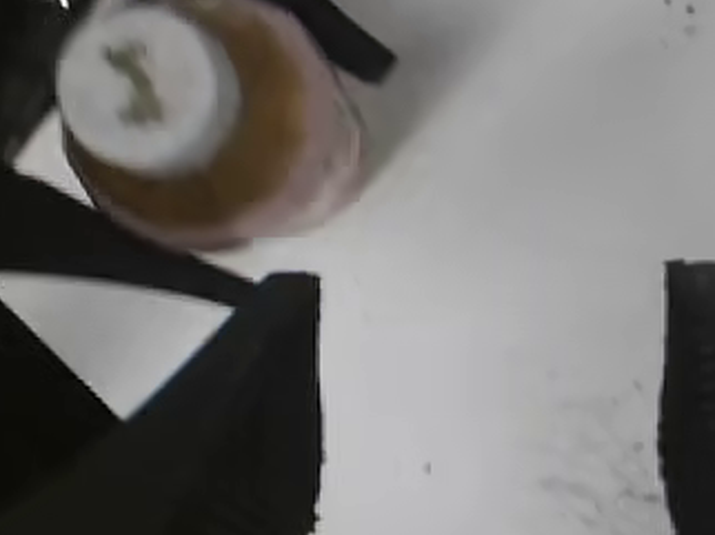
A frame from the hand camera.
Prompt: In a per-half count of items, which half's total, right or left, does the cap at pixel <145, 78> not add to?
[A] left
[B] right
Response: [B] right

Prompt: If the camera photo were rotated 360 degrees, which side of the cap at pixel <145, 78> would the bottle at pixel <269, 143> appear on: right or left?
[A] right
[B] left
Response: [A] right

